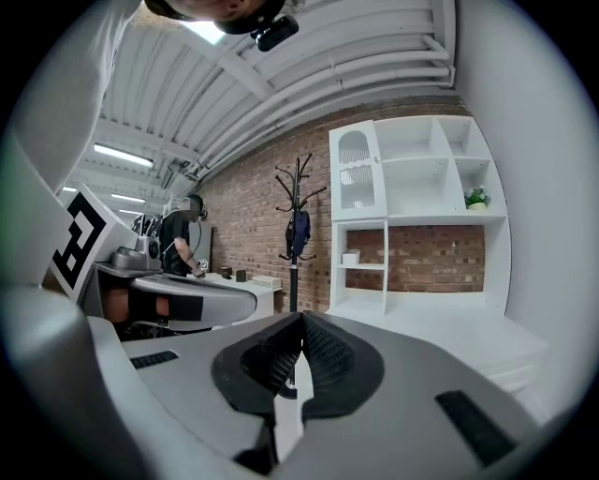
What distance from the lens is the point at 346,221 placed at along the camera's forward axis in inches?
30.17

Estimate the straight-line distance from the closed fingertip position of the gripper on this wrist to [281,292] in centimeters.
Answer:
133.8

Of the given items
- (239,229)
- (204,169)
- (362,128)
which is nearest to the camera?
(362,128)

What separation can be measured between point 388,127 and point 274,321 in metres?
1.168

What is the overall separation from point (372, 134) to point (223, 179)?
7.867ft

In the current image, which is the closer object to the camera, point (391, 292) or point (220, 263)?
point (391, 292)

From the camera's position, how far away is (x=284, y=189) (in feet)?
4.705

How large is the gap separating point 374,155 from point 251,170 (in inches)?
64.18

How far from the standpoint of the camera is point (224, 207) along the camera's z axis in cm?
206.0

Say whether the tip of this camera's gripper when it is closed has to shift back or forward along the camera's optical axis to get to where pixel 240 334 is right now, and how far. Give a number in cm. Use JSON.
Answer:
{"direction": "back", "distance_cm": 3.8}

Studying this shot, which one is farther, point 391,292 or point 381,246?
point 381,246

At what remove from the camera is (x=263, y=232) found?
1541mm

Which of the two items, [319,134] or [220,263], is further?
[220,263]

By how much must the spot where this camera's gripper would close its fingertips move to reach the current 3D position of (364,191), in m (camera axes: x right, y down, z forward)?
(0.347, -0.327, 0.613)

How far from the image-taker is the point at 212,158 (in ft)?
6.271

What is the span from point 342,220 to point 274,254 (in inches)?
34.05

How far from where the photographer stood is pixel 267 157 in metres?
1.624

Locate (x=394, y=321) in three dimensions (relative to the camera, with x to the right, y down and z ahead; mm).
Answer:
(445, 384, 565)

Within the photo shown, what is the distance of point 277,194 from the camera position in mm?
1476

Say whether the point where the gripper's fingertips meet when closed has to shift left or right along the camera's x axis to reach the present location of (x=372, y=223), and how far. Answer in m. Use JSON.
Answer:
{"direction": "right", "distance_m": 0.394}

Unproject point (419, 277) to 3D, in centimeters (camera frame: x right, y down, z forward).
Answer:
(78.9, 24.3, 78.2)

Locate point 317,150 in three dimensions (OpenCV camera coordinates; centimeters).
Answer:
(15.1, -90.0, 125.7)

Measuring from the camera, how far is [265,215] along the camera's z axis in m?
1.550

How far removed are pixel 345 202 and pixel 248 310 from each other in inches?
30.33

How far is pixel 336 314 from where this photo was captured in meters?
0.689

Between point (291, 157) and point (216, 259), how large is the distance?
1854 millimetres

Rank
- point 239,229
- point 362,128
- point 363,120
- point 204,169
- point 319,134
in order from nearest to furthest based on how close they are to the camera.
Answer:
point 362,128, point 363,120, point 319,134, point 239,229, point 204,169
